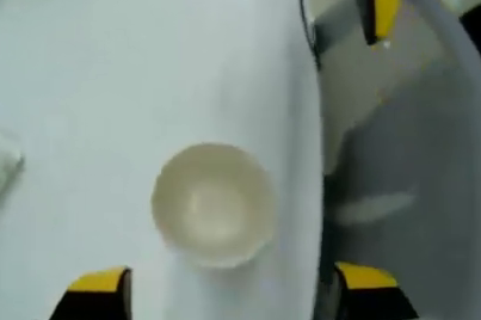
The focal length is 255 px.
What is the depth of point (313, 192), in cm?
25.0
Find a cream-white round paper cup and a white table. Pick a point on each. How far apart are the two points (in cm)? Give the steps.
Cream-white round paper cup: pixel (214, 206), depth ≈ 15.3 cm
White table: pixel (93, 72), depth ≈ 27.6 cm
Gap across the image ≈ 21.2 cm
Depth gap = 27.6 - 15.3 = 12.3 cm
Straight-line distance = sqrt(gap across the image^2 + depth gap^2) = sqrt(21.2^2 + 12.3^2) = 24.5 cm
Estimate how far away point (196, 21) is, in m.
0.292
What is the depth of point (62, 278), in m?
0.224
